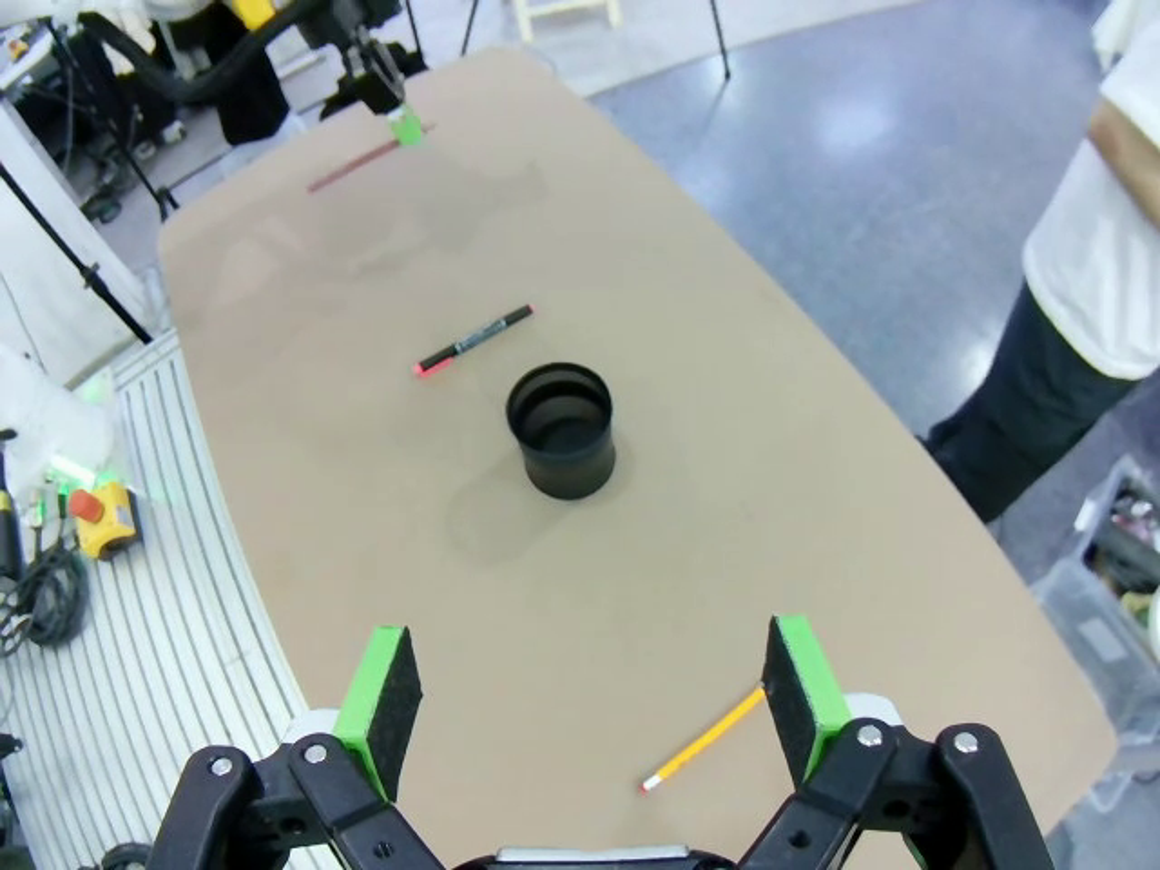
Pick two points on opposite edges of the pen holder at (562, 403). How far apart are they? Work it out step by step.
True size: about 11.8 cm
Edges: (543, 367), (591, 494)
Size in pixels = sqrt((591 - 543)^2 + (494 - 367)^2) = 136 px
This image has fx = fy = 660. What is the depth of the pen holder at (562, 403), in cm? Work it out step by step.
Depth = focal length * true size / size in pixels = 660 * 11.8 / 136 = 57.3 cm
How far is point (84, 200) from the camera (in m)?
2.193
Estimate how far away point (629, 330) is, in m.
0.645
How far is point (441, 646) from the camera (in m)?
0.535
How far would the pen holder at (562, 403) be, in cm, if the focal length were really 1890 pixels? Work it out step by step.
Depth = focal length * true size / size in pixels = 1890 * 11.8 / 136 = 164.0 cm
